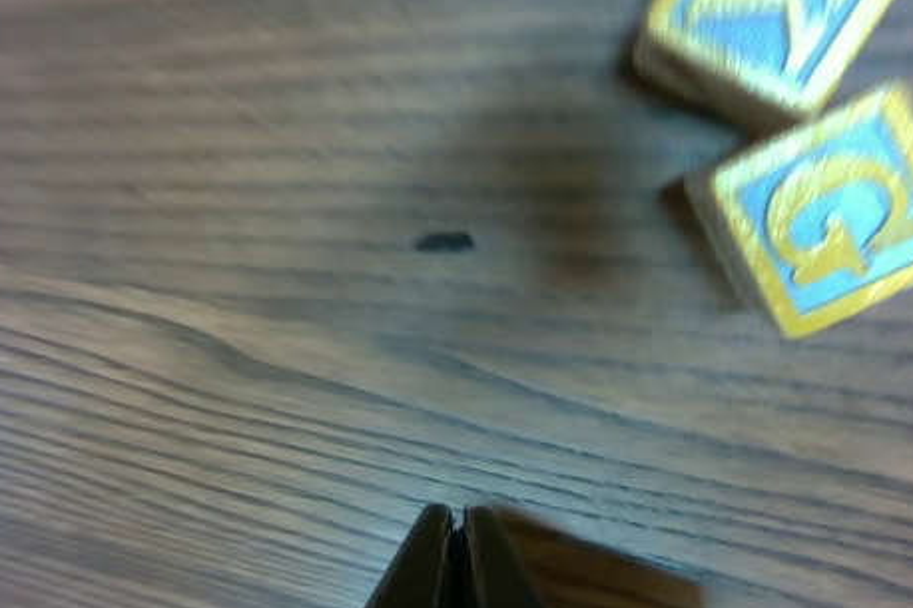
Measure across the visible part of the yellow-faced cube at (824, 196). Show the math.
True size ≈ 2.9 cm
Edge pixels: (793, 130), (875, 301)
Size in pixels = √((875 − 793)² + (301 − 130)²) = 190 px
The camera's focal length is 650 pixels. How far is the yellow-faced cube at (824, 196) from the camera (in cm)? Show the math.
Distance from the camera = focal length × true size ÷ size in pixels = 650 × 2.9 ÷ 190 = 9.9 cm
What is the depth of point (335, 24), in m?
0.138
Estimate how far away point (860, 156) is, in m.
0.095
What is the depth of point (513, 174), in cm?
13.6
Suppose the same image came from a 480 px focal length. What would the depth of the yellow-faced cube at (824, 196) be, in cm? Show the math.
Distance from the camera = focal length × true size ÷ size in pixels = 480 × 2.9 ÷ 190 = 7.3 cm
